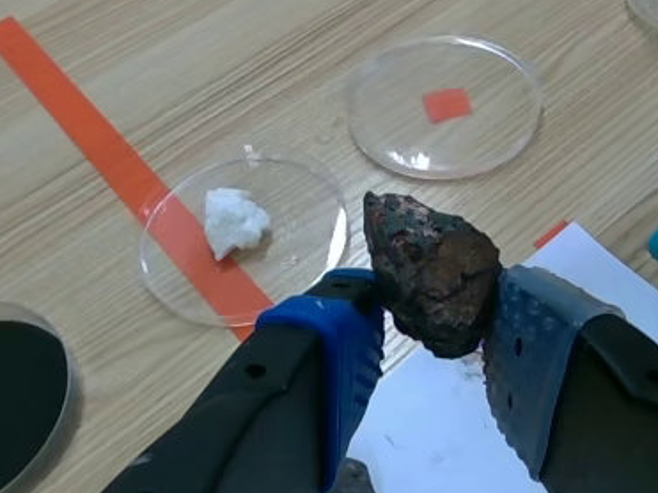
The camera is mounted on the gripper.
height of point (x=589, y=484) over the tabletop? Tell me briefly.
It's 12.7 centimeters up.
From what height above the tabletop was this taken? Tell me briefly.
It's 23.8 centimeters up.
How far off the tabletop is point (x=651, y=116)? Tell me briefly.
It's 0.0 centimeters up.
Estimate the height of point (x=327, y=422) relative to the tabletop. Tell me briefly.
It's 12.5 centimeters up.
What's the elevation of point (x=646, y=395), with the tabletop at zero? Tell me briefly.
Its height is 14.9 centimeters.
